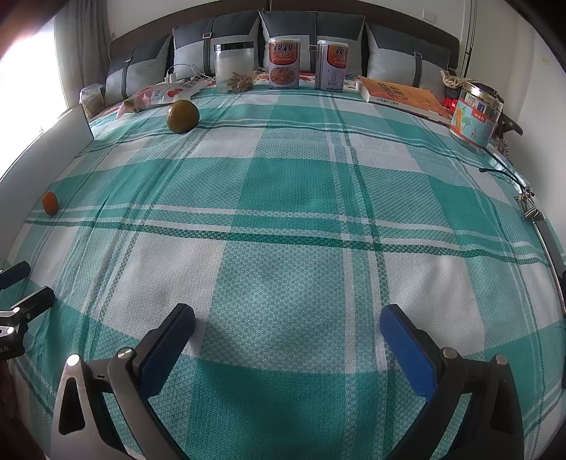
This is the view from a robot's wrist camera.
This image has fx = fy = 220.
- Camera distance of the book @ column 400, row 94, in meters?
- 0.366 meters.
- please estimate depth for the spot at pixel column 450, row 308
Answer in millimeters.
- 103 millimeters.
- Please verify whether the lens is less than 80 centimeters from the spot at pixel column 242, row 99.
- Yes.
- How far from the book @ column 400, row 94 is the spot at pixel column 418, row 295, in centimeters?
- 46.5 centimeters.
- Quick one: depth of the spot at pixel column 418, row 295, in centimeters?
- 11.2 centimeters.
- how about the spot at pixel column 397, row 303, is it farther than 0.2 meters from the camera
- No.
